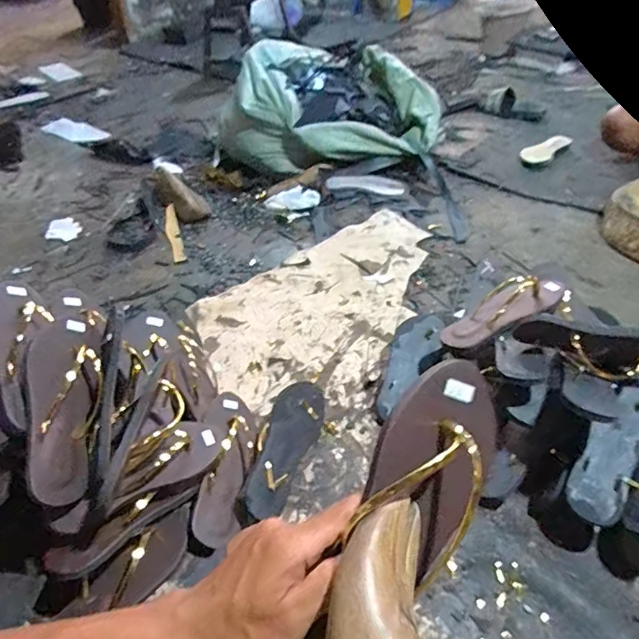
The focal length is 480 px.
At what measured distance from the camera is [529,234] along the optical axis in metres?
1.210

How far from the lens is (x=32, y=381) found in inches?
23.34

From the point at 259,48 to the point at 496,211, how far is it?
86.1 centimetres

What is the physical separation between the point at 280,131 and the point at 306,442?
0.973 meters

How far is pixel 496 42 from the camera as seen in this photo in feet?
7.607

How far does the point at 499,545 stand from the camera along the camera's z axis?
656 mm

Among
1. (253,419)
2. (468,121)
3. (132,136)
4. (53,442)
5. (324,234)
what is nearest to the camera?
(53,442)

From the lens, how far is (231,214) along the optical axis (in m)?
1.290

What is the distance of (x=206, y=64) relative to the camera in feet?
6.938

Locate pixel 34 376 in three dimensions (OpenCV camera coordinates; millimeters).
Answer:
(-352, 71, 595)

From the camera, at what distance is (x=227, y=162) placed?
1.567 meters

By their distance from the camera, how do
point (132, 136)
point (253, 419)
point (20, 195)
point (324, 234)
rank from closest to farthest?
point (253, 419) < point (324, 234) < point (20, 195) < point (132, 136)

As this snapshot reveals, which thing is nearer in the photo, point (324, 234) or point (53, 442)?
point (53, 442)

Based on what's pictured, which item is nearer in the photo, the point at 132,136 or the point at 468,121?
the point at 468,121

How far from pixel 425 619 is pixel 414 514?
0.362 meters

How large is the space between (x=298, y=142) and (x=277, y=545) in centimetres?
125.6

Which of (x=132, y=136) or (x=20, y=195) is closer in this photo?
(x=20, y=195)

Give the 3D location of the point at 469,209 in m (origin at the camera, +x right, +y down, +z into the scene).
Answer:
(0.403, -0.297, 1.296)

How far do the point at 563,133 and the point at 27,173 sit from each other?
1.717 m

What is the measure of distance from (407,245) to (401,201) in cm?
20.7

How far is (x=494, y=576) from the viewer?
2.077 feet

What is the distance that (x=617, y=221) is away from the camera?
3.764 feet

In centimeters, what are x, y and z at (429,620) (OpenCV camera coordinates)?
(13.7, 37.5, 60.1)
